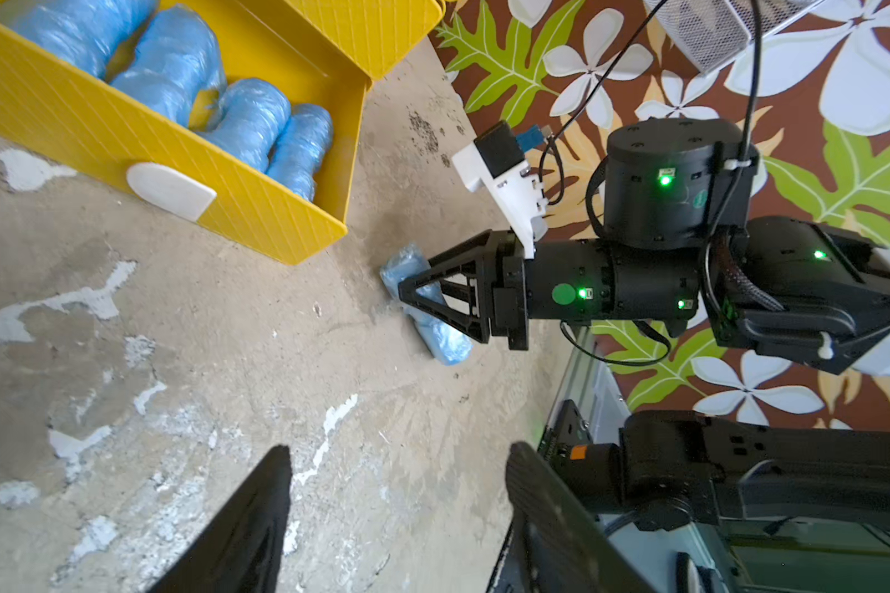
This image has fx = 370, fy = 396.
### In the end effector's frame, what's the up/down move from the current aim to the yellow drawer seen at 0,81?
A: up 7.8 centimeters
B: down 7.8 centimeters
A

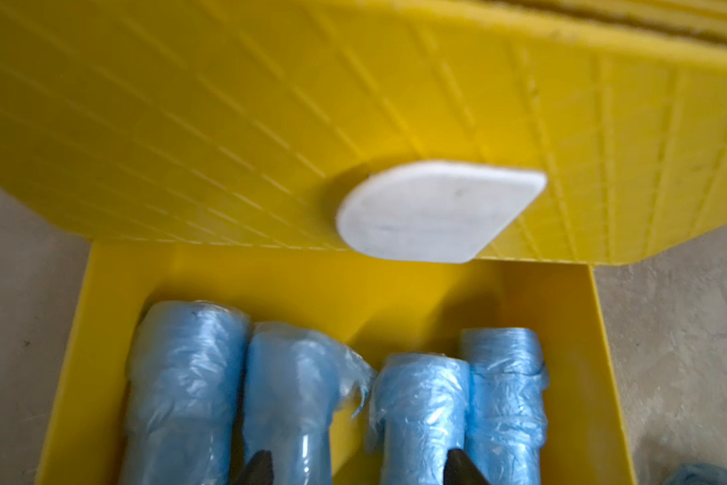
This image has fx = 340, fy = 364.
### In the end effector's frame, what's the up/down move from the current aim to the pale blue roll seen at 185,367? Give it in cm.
up 0.7 centimeters

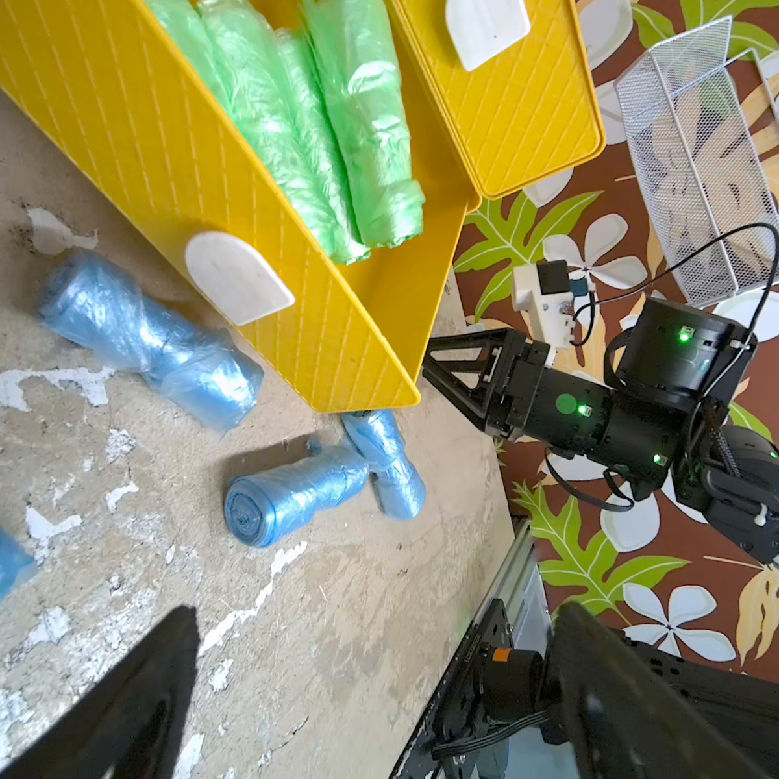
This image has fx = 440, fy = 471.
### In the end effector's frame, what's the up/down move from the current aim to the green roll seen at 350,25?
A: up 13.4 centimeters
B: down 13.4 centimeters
A

